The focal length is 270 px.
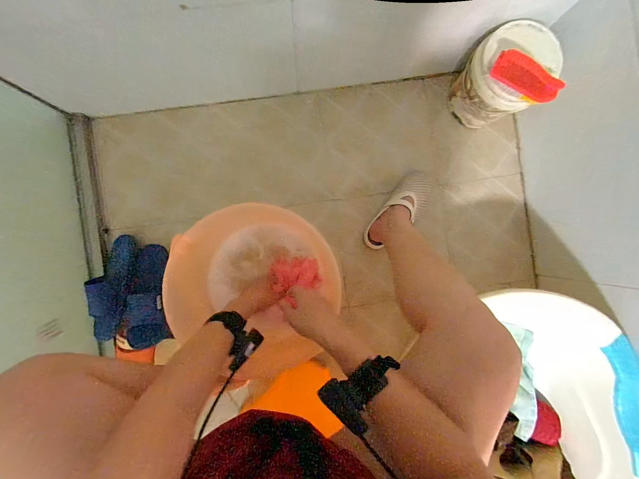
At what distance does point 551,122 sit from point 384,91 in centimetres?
43.4

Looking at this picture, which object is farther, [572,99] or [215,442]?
[572,99]

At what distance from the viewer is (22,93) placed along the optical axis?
0.484 meters

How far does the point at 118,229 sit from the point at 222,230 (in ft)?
1.123

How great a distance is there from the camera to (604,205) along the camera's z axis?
599 millimetres

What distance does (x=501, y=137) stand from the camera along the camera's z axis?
0.748 meters

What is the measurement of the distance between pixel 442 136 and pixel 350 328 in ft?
1.995

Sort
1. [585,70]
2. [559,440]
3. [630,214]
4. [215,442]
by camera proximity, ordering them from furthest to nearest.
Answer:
[559,440] > [585,70] > [630,214] > [215,442]

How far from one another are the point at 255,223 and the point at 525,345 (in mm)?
778

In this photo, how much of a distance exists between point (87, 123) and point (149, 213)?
24.2 centimetres

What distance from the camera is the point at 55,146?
0.570 m

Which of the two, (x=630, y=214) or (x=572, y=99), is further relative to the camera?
(x=572, y=99)

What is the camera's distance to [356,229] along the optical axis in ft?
2.569

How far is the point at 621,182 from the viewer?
562 millimetres

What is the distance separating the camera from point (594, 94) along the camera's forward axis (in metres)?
0.591

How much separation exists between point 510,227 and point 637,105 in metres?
0.351

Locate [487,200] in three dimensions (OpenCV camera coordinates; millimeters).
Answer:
(493, -116, 793)

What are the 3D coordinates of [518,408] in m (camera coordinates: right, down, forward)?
(0.511, 0.435, 0.693)

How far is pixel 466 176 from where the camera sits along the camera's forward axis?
31.57 inches

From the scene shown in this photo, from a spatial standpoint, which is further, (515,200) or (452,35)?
(515,200)

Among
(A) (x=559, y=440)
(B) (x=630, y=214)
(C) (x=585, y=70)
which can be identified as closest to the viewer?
(B) (x=630, y=214)

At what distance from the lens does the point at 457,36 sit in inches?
26.56

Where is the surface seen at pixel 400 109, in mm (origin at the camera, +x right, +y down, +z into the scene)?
(231, -374, 775)
